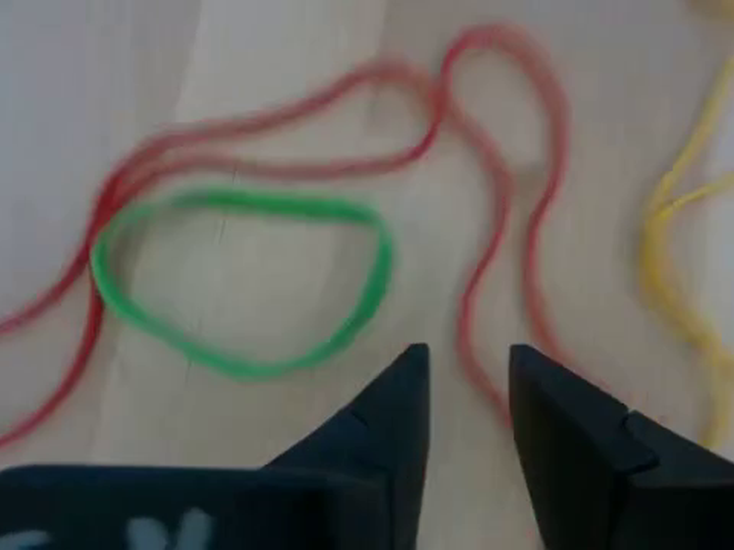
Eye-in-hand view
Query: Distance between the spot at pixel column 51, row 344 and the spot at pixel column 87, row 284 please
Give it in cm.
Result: 1.6 cm.
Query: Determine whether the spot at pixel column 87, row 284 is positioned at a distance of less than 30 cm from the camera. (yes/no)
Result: Yes.
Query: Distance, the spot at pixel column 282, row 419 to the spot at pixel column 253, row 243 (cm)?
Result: 4.3 cm.
